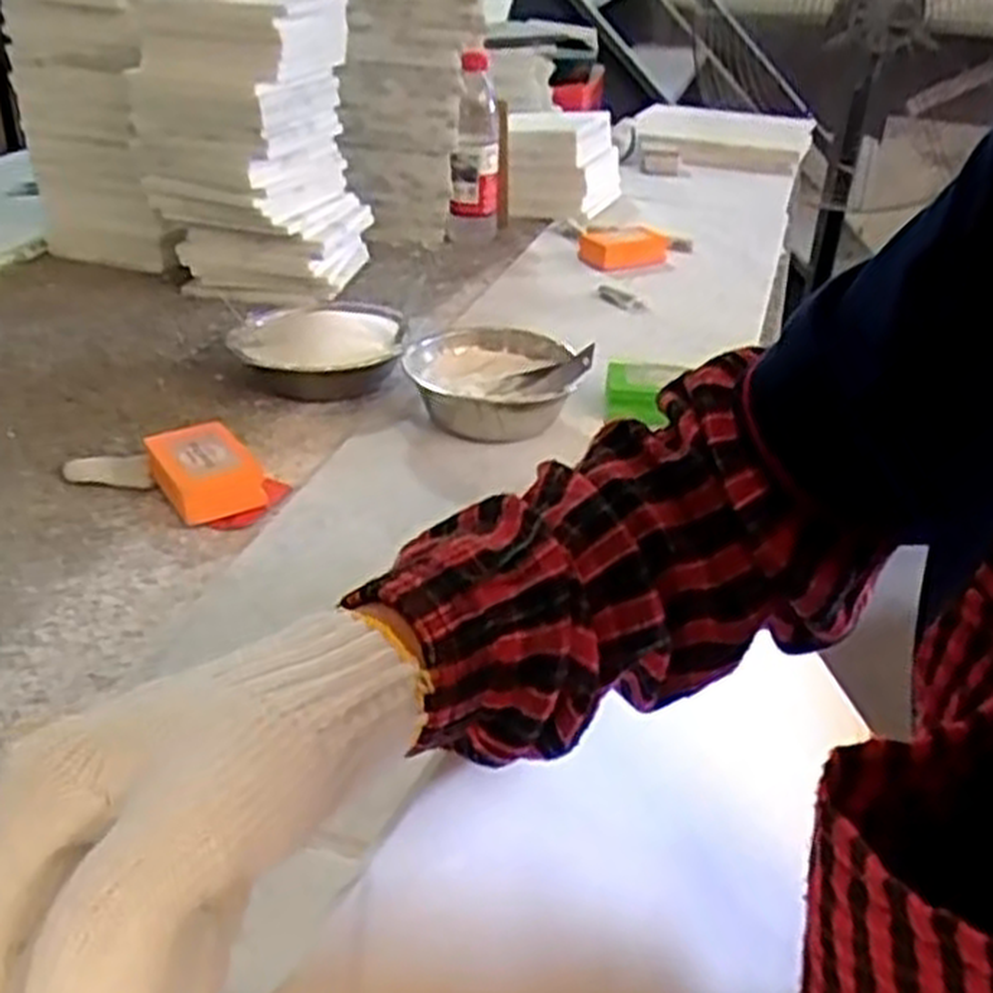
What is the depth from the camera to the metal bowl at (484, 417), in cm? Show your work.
Opposite edges: (409, 379), (576, 381)
Real size across the line of sight ~ 13.9 cm
Size in pixels = sqrt((576 - 409)**2 + (381 - 379)**2) = 167 px
Focal length ~ 1010 px
Depth = focal length * real size / size in pixels = 1010 * 13.9 / 167 = 84.1 cm
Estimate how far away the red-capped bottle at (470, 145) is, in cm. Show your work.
Opposite edges: (481, 47), (471, 242)
Real size across the line of sight ~ 24.3 cm
Size in pixels = sqrt((481 - 471)**2 + (242 - 47)**2) = 195 px
Depth = focal length * real size / size in pixels = 1010 * 24.3 / 195 = 125.9 cm
